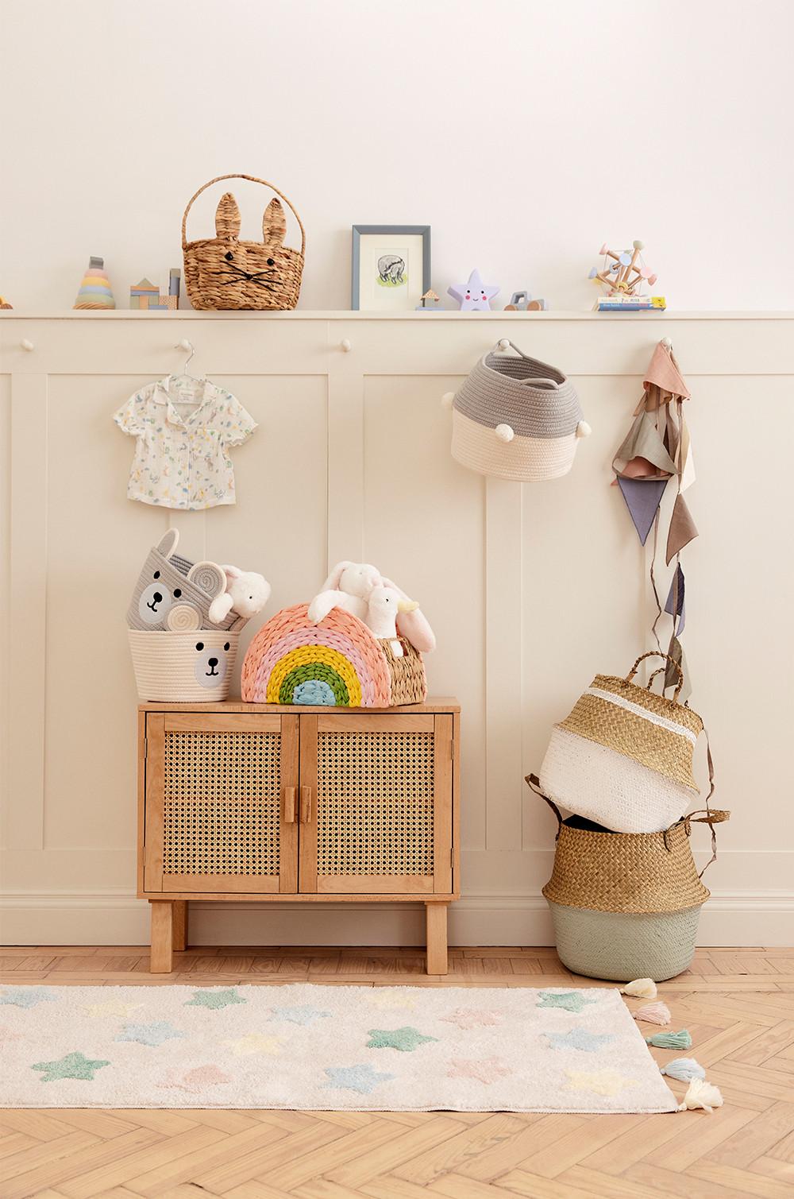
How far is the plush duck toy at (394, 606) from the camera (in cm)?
250.2
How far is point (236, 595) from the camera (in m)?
2.611
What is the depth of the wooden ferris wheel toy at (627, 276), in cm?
286.3
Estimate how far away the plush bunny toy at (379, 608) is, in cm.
256.1
